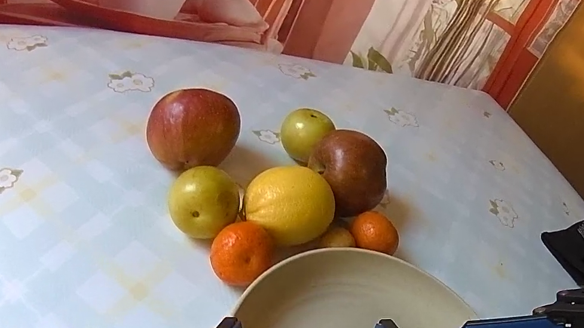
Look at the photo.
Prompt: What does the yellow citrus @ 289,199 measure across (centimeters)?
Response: Best guess: 5.8 cm.

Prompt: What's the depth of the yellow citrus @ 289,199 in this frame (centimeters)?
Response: Close to 28.3 cm.

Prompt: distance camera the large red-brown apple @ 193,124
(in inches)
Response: I'd estimate 11.6 in.

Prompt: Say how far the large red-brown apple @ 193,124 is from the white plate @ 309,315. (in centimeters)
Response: My estimate is 14.9 cm.

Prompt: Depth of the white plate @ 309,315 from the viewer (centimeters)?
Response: Looks like 27.6 cm.

